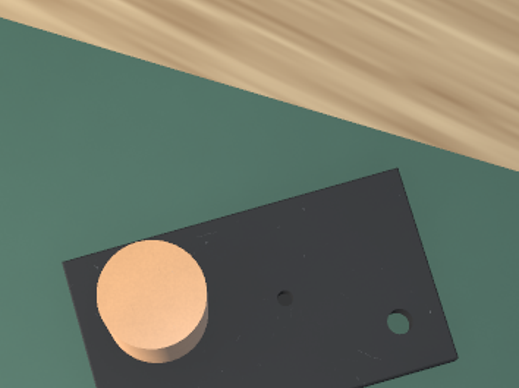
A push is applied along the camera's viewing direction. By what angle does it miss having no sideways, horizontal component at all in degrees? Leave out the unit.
13
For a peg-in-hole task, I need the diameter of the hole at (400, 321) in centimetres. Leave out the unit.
0.8
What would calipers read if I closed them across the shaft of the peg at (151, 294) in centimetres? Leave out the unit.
3.2
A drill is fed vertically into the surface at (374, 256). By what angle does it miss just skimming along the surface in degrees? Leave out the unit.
90
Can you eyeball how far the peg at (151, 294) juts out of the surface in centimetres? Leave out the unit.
3.6
